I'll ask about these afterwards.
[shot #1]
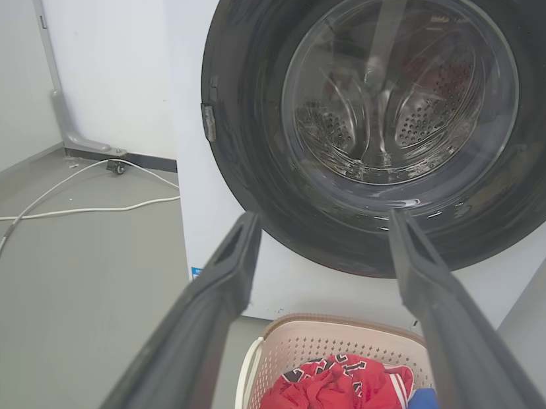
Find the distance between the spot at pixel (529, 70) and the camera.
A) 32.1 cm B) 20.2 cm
A)
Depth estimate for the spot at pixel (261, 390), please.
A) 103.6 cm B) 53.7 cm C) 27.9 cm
B)
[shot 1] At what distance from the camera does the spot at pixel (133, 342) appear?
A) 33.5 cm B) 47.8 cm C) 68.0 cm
C)
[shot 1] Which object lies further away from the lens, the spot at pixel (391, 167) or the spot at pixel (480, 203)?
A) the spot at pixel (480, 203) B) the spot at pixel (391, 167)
B)
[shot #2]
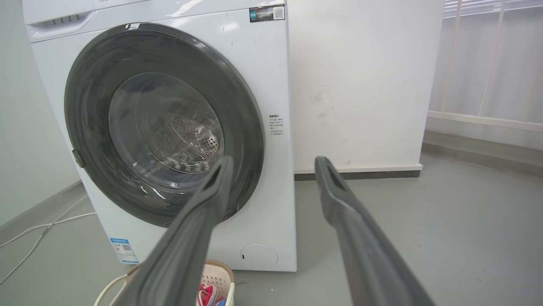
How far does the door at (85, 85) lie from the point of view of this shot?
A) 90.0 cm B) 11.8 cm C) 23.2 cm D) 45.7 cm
D)
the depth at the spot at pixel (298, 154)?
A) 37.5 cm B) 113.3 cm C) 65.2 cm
B)
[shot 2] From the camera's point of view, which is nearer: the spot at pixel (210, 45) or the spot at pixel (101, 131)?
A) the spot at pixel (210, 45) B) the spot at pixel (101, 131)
A)
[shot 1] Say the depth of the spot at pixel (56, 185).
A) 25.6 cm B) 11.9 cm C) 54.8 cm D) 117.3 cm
D)
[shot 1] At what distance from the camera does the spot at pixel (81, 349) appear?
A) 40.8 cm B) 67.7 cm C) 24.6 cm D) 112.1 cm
B)
